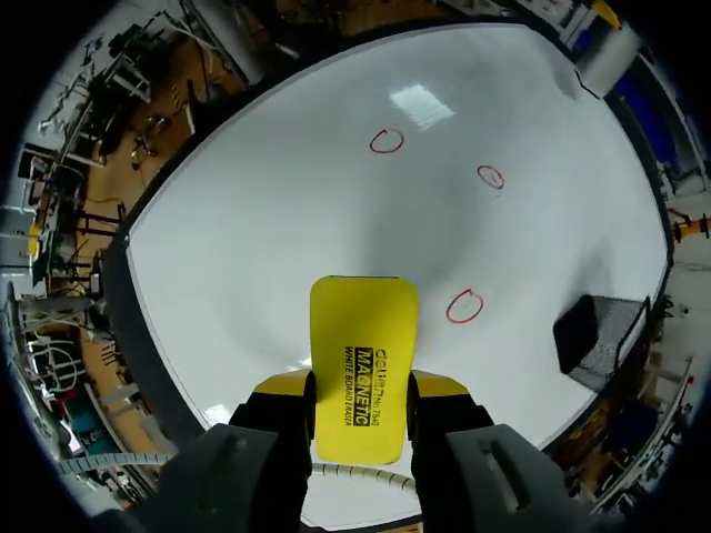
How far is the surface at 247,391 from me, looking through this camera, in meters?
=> approximately 0.209 meters
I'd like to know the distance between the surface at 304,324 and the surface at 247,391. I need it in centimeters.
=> approximately 11.1 centimeters
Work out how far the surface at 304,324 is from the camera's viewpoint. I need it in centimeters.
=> approximately 20.3 centimeters
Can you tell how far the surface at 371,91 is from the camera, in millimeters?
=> approximately 198 millimeters
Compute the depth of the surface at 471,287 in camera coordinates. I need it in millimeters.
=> approximately 191 millimeters
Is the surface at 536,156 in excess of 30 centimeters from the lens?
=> nope
